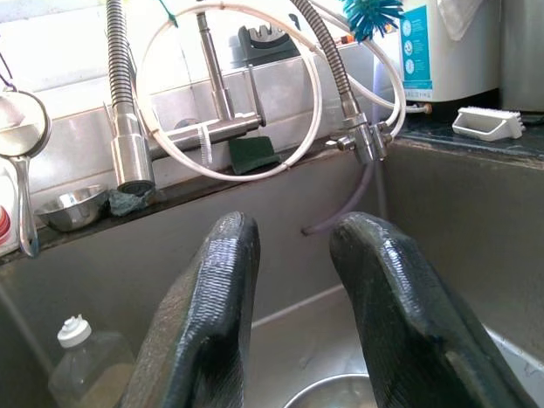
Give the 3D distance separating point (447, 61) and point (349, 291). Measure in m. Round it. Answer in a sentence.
I get 0.42 metres.
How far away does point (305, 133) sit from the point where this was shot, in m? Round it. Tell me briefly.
Roughly 0.52 metres from the viewpoint.
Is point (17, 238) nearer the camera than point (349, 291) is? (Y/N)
N
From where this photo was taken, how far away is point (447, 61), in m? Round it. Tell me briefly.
0.42 metres, roughly.
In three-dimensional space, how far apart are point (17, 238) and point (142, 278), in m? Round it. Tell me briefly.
roughly 0.14 metres
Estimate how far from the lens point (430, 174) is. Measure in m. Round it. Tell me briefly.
0.41 metres.
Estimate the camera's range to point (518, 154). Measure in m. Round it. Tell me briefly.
About 0.31 metres from the camera.
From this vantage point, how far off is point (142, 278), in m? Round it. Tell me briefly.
About 0.43 metres.
